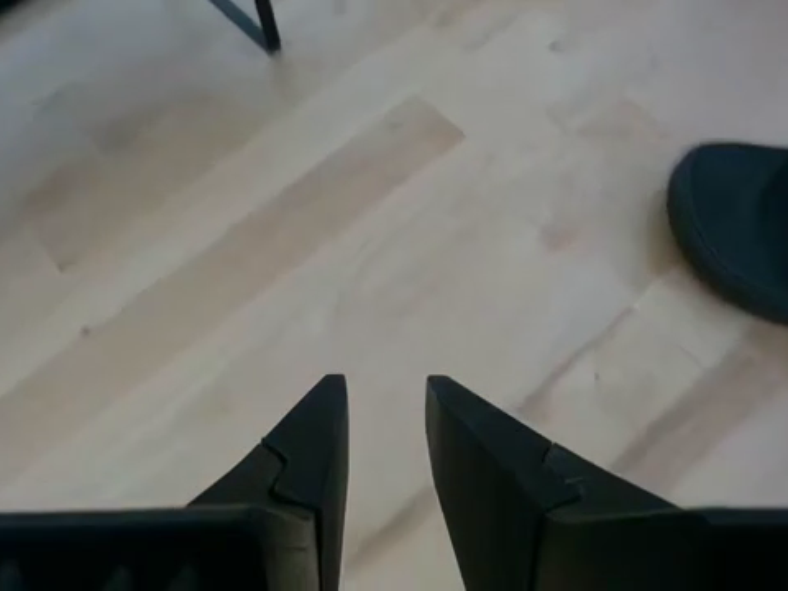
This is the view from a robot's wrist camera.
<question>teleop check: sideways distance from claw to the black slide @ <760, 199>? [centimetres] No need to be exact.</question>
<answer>Roughly 22 cm right.</answer>
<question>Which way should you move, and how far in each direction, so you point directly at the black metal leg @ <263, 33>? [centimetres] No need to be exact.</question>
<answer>Shift 7 cm left and 11 cm up.</answer>
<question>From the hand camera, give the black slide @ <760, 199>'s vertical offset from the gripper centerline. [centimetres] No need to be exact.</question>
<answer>I'd say 1 cm up.</answer>
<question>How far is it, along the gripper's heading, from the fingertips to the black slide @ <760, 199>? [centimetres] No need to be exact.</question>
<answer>19 cm.</answer>
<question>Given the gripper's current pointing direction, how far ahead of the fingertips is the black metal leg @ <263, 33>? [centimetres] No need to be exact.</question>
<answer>Looks like 34 cm.</answer>
